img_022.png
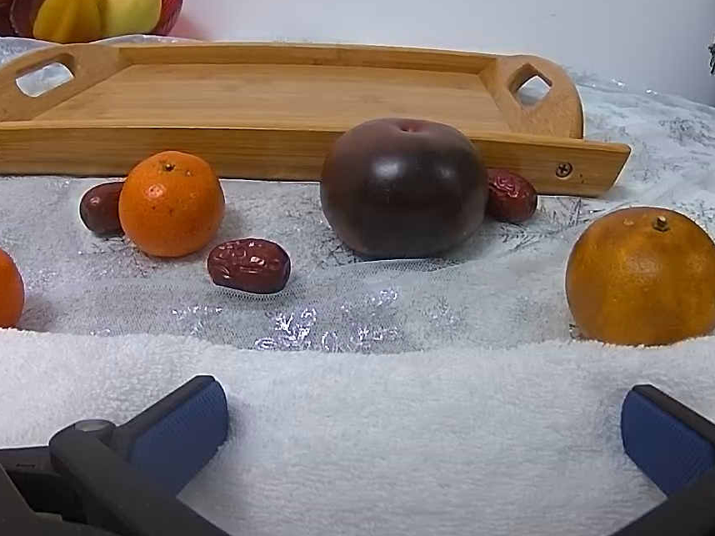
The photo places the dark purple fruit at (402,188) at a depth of 21.7 cm.
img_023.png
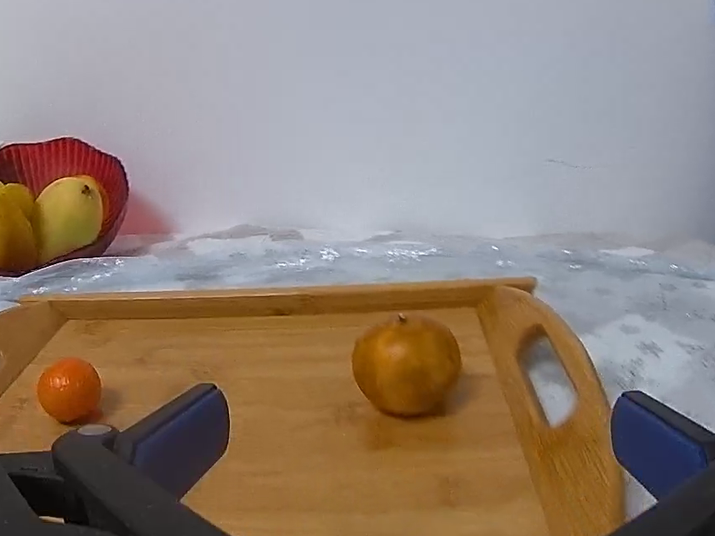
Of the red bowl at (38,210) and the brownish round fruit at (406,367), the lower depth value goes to the brownish round fruit.
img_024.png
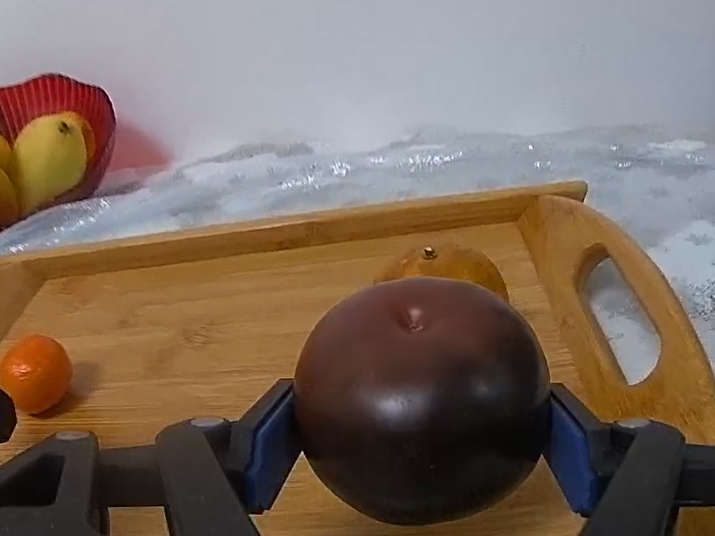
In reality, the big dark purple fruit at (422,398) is 5.3 cm wide.
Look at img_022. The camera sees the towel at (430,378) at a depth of 15.6 cm.
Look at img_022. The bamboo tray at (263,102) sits 37.3 cm from the camera.
